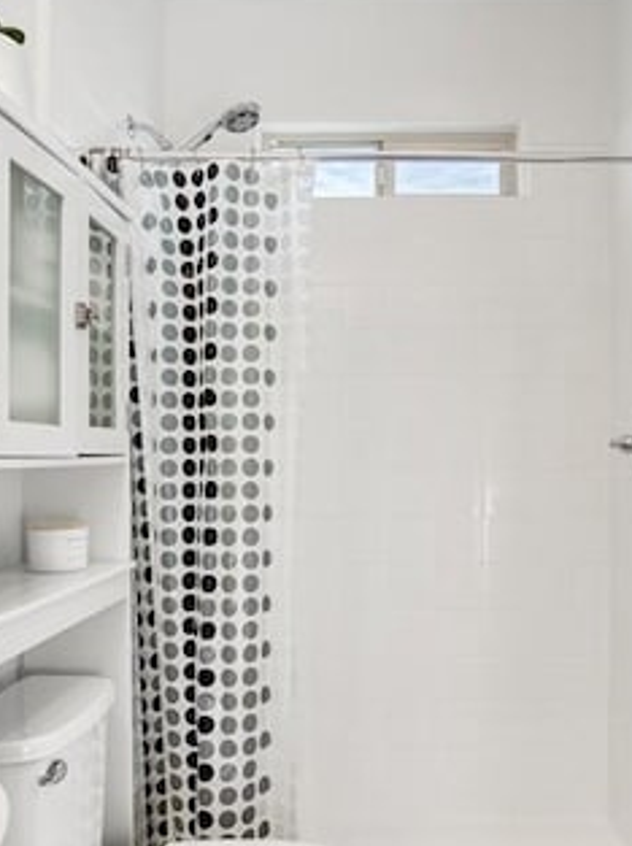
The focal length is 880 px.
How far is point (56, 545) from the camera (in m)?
1.653
